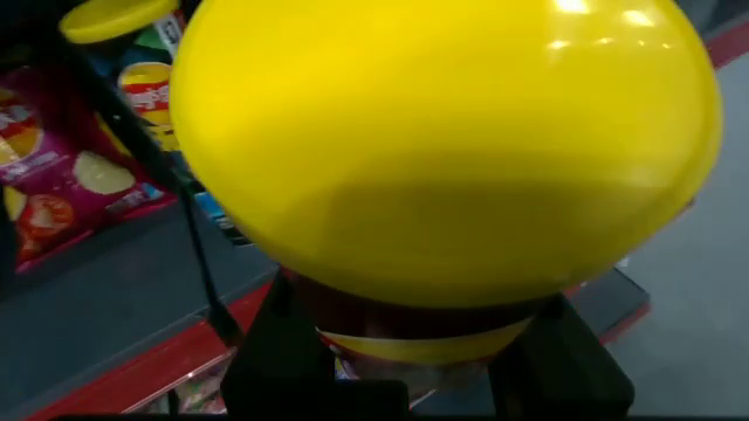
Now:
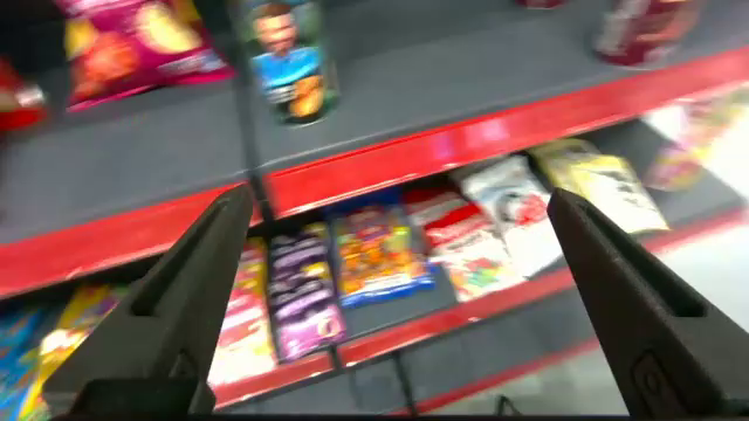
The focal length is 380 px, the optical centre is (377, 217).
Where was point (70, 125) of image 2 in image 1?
[17, 291]
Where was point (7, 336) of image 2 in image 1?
out of view
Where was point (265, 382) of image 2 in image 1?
out of view
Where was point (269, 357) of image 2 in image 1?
out of view
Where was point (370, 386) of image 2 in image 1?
out of view
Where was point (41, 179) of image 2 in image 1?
out of view
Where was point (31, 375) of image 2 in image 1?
out of view
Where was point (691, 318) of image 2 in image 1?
on the gripper
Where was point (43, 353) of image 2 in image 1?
out of view
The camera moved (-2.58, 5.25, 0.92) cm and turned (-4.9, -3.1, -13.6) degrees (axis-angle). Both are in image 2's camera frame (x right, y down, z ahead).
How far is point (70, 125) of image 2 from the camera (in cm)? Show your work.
In image 1: (17, 291)
Lens distortion: small
With the camera's turn undone = (17, 291) rotated by (4.9, 3.1, 13.6) degrees = (52, 176)
Parallax in y = 176 - 125 = 51 px
Pixels from centre = 176 - 217 = -41 px
Depth = (focal length × move down - pixels from centre × move ahead) / parallax = (380 × 5.25 - (-41) × 0.92) / 51 = (1995 - (-37.72)) / 51 = 2032.72 / 51 = 39.9 cm
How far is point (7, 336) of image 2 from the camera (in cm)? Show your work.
In image 1: out of view, so can't triangulate
Estimated depth ≈ 68.1 cm
